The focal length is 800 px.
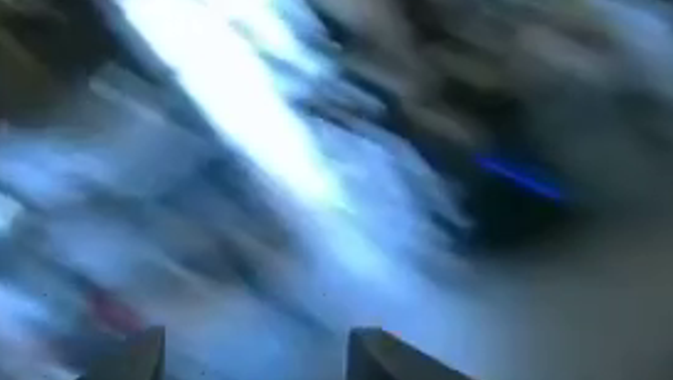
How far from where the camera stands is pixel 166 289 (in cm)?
231.2

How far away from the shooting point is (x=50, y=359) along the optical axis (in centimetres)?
220.6

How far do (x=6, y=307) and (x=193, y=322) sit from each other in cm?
54.6

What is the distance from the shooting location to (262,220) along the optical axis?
2397 mm

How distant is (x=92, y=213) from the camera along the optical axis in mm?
2264

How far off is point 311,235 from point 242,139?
1.161 ft

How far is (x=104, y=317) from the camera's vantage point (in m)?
2.260

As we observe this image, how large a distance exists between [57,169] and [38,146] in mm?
84

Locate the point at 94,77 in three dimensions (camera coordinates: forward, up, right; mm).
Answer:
(2254, 324, -697)

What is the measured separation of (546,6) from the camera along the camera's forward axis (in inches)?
101.94

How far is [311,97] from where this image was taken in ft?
7.957

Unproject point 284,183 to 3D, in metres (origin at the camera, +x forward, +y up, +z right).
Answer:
(2.414, 0.017, -0.163)

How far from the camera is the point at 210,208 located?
2.359m

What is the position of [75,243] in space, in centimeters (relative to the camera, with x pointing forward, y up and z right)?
(224.9, -15.3, -76.0)

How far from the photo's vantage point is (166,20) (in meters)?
2.302
